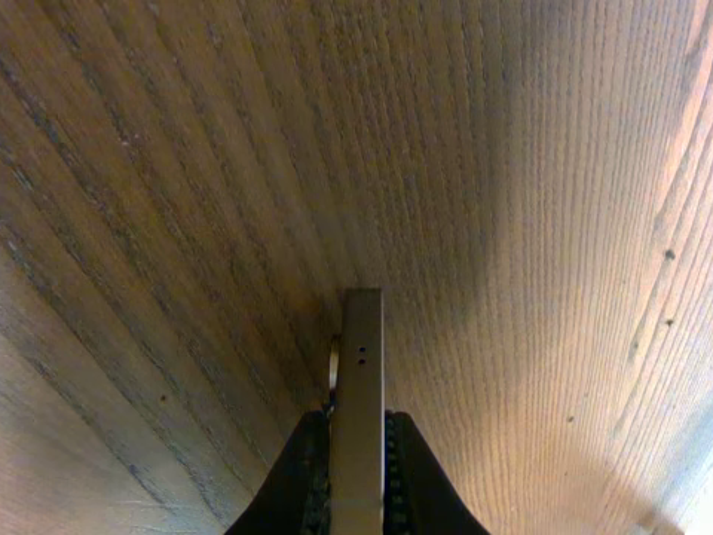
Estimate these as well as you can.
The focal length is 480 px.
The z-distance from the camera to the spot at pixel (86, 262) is 75 mm.
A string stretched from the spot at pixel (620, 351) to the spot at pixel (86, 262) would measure 230 mm.
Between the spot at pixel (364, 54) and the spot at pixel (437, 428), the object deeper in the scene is the spot at pixel (437, 428).
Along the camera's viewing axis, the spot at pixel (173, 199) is 78 mm out.
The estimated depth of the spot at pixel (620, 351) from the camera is 227 mm.
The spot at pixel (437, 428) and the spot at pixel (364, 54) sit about 124 mm from each other.
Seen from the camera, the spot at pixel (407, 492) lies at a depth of 65 mm.
